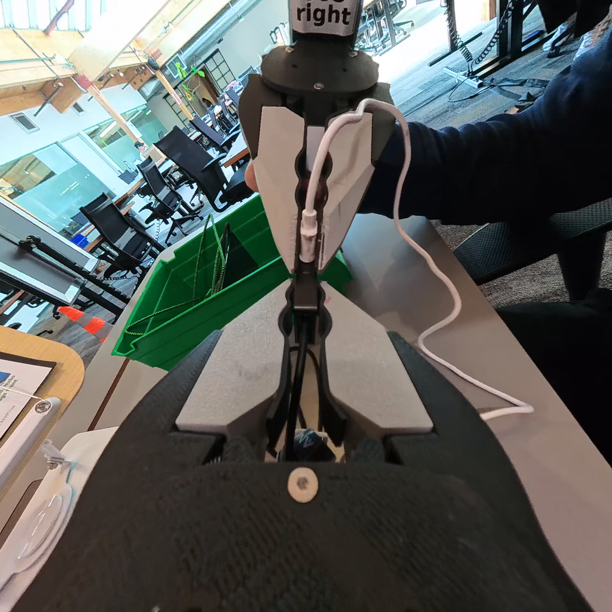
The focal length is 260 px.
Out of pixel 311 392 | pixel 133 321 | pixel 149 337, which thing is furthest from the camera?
pixel 133 321

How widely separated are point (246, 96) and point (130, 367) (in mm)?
509

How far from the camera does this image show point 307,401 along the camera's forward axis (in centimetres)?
25.6

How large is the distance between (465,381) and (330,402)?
6.93 inches

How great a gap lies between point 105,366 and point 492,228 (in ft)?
2.442

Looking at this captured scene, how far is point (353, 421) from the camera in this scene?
6.7 centimetres

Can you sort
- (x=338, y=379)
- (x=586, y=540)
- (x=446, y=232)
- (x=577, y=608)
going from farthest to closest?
(x=446, y=232), (x=586, y=540), (x=338, y=379), (x=577, y=608)

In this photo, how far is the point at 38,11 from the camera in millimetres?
4115

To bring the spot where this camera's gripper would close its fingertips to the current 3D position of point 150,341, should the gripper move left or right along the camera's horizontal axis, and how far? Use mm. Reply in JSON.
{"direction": "left", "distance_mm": 182}

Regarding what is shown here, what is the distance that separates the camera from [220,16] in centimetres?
488.2

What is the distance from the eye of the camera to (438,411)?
68 millimetres

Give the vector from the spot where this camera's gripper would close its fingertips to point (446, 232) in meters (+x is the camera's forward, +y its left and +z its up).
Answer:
(1.170, -0.722, 0.363)

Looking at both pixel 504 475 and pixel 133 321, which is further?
pixel 133 321

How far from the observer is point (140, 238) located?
2.946 meters

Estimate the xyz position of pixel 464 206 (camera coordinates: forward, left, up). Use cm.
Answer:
(26.0, -16.1, 10.1)

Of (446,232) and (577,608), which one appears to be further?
(446,232)

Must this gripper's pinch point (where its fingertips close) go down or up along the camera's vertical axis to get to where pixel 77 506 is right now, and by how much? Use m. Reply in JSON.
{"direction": "down", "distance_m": 0.054}

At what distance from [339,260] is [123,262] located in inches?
124.89

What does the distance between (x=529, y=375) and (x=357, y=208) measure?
0.565 feet

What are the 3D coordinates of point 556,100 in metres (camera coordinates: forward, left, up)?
(0.211, -0.205, 0.169)

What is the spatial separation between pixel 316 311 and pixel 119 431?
3.06 inches

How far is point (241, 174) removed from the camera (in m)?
2.261

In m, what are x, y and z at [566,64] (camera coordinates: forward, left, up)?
(1.706, -1.731, 1.602)

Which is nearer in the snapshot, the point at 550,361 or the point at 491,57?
the point at 550,361

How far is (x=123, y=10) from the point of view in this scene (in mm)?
4475

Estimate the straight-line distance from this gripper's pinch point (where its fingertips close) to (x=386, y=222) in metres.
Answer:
0.269

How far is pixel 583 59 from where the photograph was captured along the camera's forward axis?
20.3 centimetres
